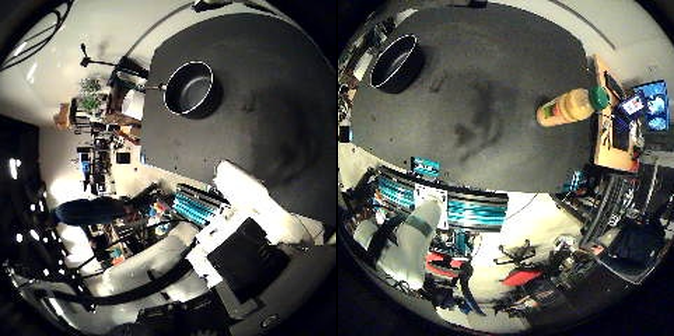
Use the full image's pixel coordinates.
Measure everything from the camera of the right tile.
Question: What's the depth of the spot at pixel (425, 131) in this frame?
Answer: 24.0 cm

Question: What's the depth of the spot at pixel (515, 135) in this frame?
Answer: 29.5 cm

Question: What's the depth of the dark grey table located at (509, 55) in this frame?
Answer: 23.2 cm

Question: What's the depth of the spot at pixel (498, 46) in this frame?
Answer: 21.6 cm

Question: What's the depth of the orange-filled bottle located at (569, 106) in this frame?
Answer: 16.3 cm

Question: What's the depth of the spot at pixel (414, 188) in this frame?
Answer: 34.7 cm

